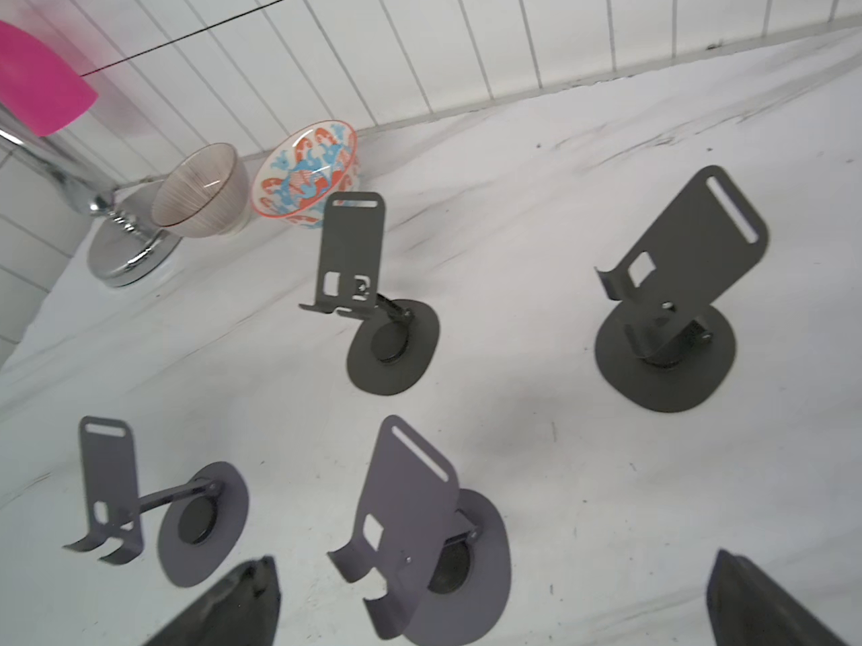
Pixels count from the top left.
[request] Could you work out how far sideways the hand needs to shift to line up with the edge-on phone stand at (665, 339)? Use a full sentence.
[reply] Laterally, the edge-on phone stand at (665, 339) lies away from the gripper tips by 9 cm right.
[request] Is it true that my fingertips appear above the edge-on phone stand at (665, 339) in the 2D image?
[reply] No.
